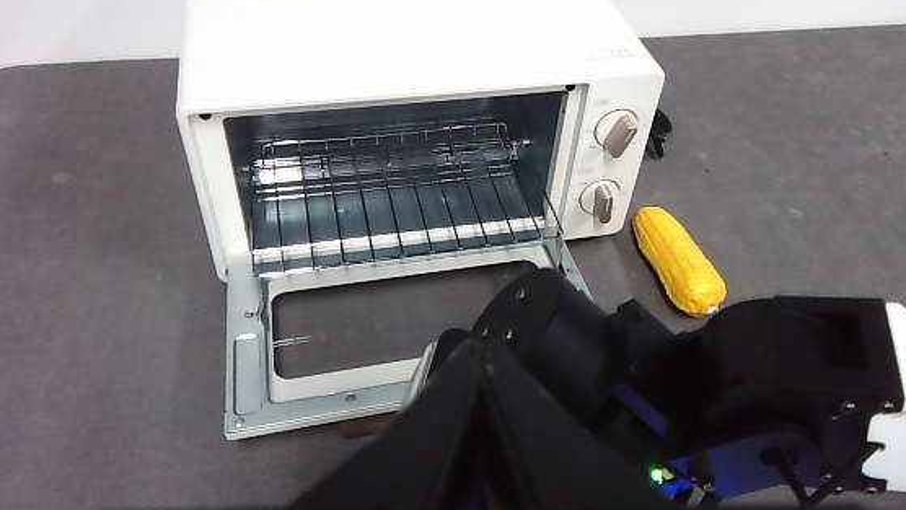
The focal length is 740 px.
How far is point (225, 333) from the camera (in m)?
0.609
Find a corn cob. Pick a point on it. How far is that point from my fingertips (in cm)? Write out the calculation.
Where the fingertips would meet: at (485, 394), depth: about 12.3 cm
Corn cob: at (675, 263), depth: about 65.6 cm
Ahead = object depth - fingertip depth = 65.6 - 12.3 = 53.3 cm
Right of the fingertips: about 17.2 cm
Down from the fingertips: about 1.2 cm
Distance = sqrt(ahead^2 + right^2 + down^2) = sqrt(53.3^2 + 17.2^2 + 1.2^2) = 56.0 cm
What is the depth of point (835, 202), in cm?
78.6
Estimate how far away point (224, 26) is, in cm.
57.1
